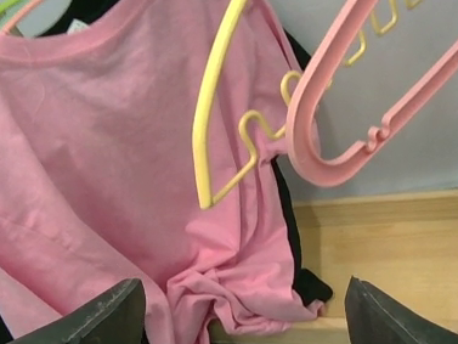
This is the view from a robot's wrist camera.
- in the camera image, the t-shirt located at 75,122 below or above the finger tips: above
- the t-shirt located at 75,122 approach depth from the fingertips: 0.28 m
